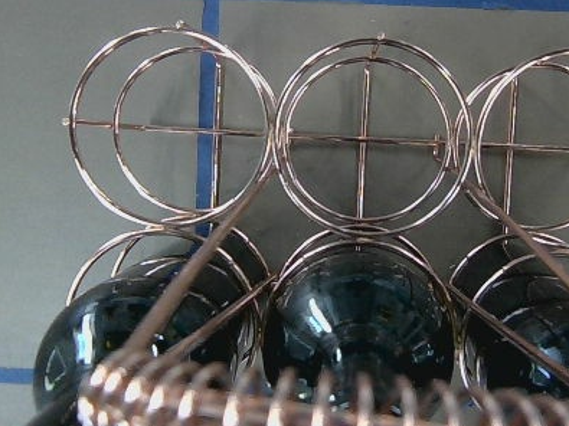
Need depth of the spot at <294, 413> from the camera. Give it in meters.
0.118

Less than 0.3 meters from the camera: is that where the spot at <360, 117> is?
no

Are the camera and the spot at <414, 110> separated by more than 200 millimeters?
yes

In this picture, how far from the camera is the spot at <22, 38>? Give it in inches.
16.2

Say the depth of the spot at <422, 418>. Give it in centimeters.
13.1

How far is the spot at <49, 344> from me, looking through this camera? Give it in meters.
0.253

